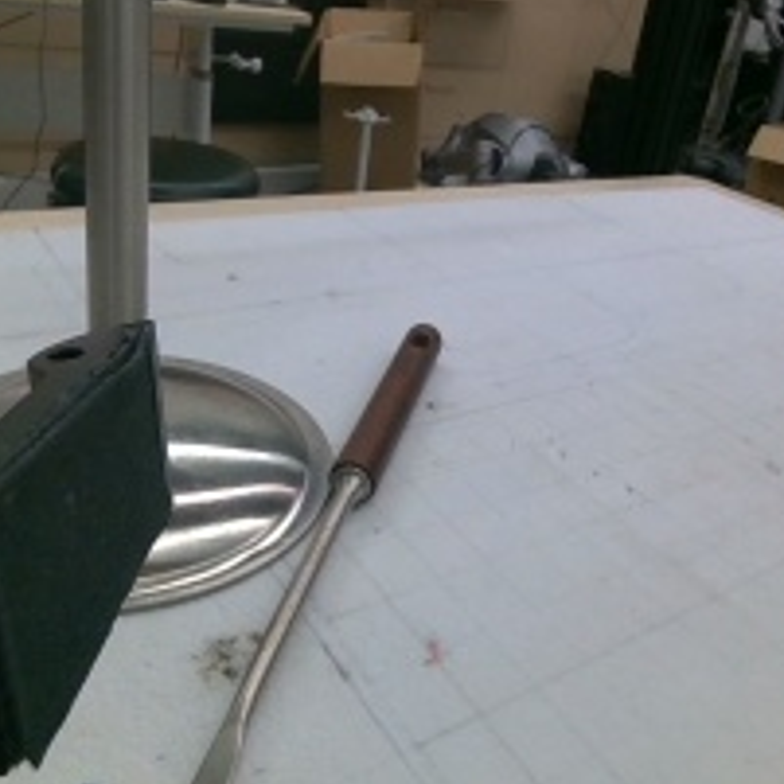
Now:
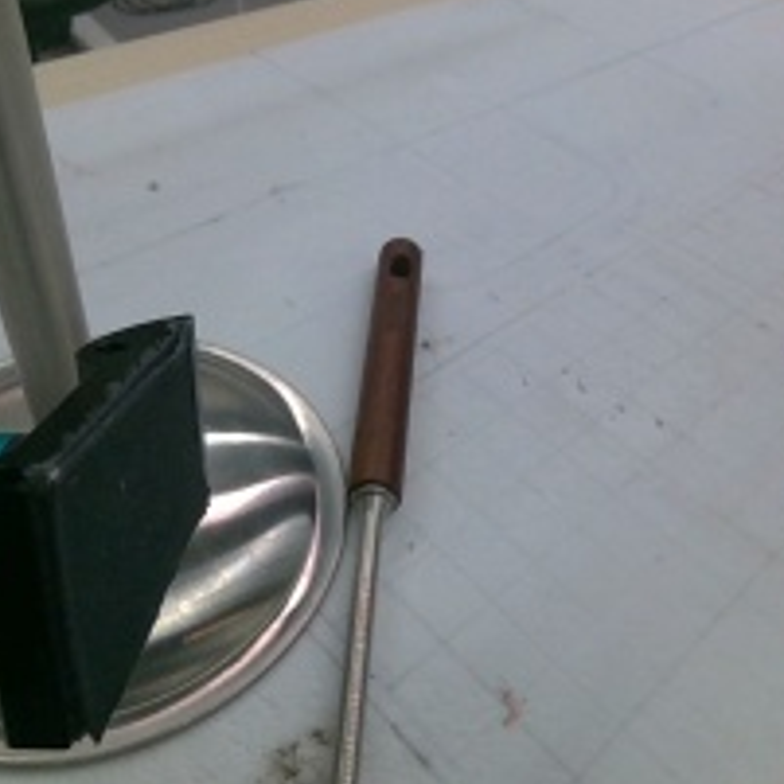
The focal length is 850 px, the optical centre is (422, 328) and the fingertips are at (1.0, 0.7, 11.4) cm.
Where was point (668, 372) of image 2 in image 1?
[648, 457]
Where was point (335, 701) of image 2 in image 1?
[274, 615]
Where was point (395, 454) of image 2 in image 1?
[379, 454]
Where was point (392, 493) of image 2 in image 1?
[368, 479]
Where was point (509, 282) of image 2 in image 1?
[516, 377]
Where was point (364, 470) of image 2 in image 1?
[349, 457]
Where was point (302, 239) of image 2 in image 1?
[344, 324]
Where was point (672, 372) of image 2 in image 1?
[652, 458]
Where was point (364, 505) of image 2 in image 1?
[342, 483]
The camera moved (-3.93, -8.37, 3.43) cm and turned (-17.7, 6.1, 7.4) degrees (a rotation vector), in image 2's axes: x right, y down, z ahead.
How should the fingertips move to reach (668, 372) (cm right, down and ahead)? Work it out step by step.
Match in image 1: (648, 457)
Lens distortion: small
Without the rotation = (648, 457) rotated by (17.7, -6.1, -7.4) degrees = (552, 169)
Shift in y = 169 - 372 = -203 px
Pixels from centre = 169 - 328 = -159 px
Depth = (focal length * move down - pixels from centre * move ahead) / shift = (850 * (-8.37) - (-159) * 3.43) / (-203) = (-7114.5 - (-545.37)) / (-203) = -6569.13 / (-203) = 32.4 cm
Right of the camera = (x - centre x) * depth / focal length = (668 - 422) * 32.4 / 850 = 9.4 cm
Down from the camera = (y - centre y) * depth / focal length = (372 - 328) * 32.4 / 850 = 1.7 cm
From the fingertips = (right, down, depth) - fingertips = (9.4, 1.7, 32.4) - (1.0, 0.7, 11.4) = (8.4, 1.0, 21.0) cm
Between the fingers? no
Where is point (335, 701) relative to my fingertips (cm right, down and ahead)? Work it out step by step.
Match in image 1: (274, 615)
Lens distortion: small
Without the rotation = (274, 615) rotated by (17.7, -6.1, -7.4) degrees = (210, 367)
Shift in y = 367 - 701 = -334 px
Pixels from centre = 367 - 328 = 39 px
Depth = (focal length * move down - pixels from centre * move ahead) / shift = (850 * (-8.37) - 39 * 3.43) / (-334) = (-7114.5 - 133.77) / (-334) = -7248.27 / (-334) = 21.7 cm
Right of the camera = (x - centre x) * depth / focal length = (335 - 422) * 21.7 / 850 = -2.2 cm
Down from the camera = (y - centre y) * depth / focal length = (701 - 328) * 21.7 / 850 = 9.5 cm
From the fingertips = (right, down, depth) - fingertips = (-2.2, 9.5, 21.7) - (1.0, 0.7, 11.4) = (-3.2, 8.8, 10.3) cm
Between the fingers? no
